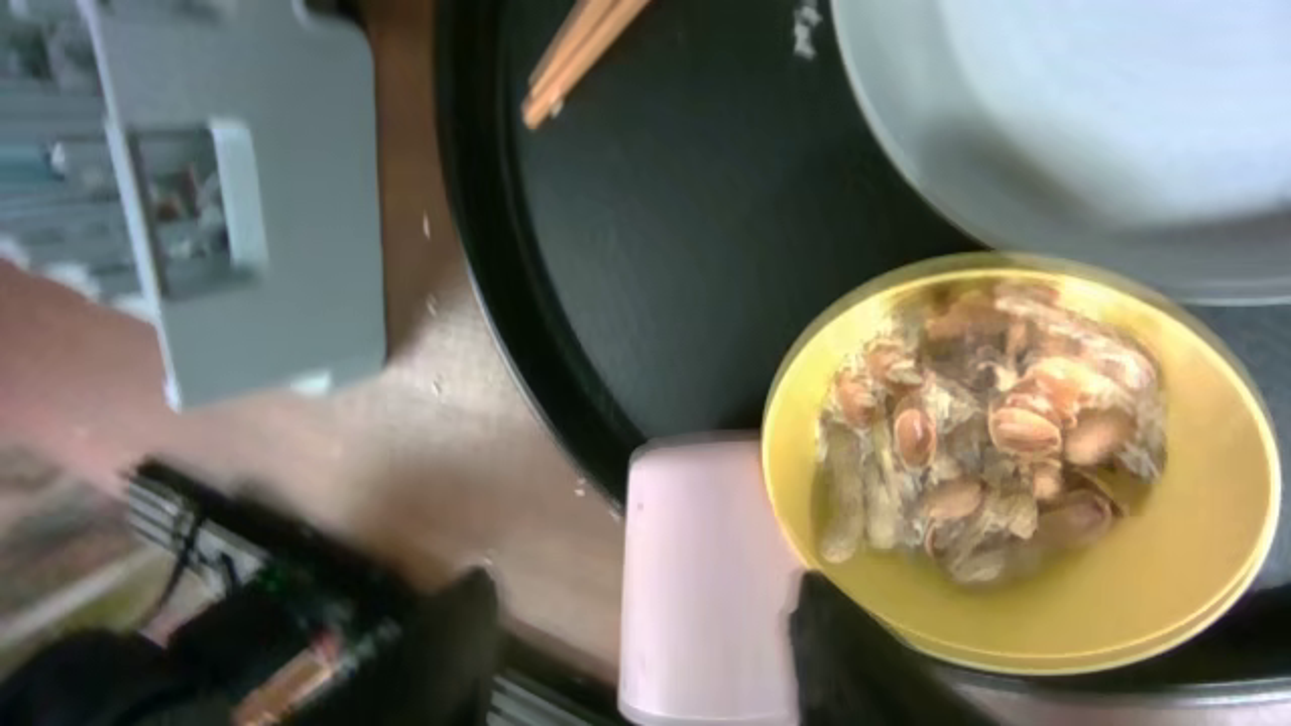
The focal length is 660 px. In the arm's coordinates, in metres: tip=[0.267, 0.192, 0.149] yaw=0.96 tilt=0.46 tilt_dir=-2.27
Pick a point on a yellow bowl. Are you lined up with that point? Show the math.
Yellow bowl: at (1118, 597)
Spot straight below the gripper: (820, 346)
Offset right in the picture: about 0.091 m
Offset up in the picture: about -0.065 m
Picture right, in the arm's axes = (cos(yaw), sin(yaw)) = (cos(0.96), sin(0.96)) = (0.574, 0.819)
Picture up, in the arm's axes = (-sin(yaw), cos(yaw)) = (-0.819, 0.574)
Move = offset right * picture right + offset up * picture up = 0.091 * (0.574, 0.819) + (-0.065) * (-0.819, 0.574) = (0.105, 0.037) m
Goal = tip + move = (0.267, 0.192) + (0.105, 0.037) = (0.372, 0.229) m
Length of the move = sqrt(0.105^2 + 0.037^2) = 0.111 m
Lined up (within 0.02 m)? 0.111 >= 0.02, so no
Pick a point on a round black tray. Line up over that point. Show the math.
Round black tray: at (674, 220)
Spot straight below the gripper: (820, 346)
Offset right in the picture: about -0.064 m
Offset up in the picture: about 0.026 m
Picture right, in the arm's axes = (cos(yaw), sin(yaw)) = (cos(0.96), sin(0.96)) = (0.574, 0.819)
Picture up, in the arm's axes = (-sin(yaw), cos(yaw)) = (-0.819, 0.574)
Move = offset right * picture right + offset up * picture up = -0.064 * (0.574, 0.819) + 0.026 * (-0.819, 0.574) = (-0.058, -0.037) m
Goal = tip + move = (0.267, 0.192) + (-0.058, -0.037) = (0.209, 0.155) m
Length of the move = sqrt((-0.058)^2 + (-0.037)^2) = 0.069 m
Lined up already (within 0.02 m)? 0.069 >= 0.02, so no
